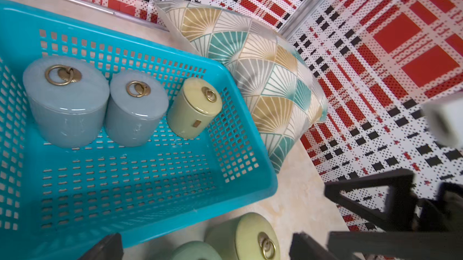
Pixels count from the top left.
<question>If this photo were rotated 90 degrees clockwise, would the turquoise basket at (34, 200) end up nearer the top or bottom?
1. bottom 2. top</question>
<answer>2. top</answer>
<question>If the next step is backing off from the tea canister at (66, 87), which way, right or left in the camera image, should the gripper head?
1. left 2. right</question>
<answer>2. right</answer>
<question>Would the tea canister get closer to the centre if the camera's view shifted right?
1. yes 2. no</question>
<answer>2. no</answer>
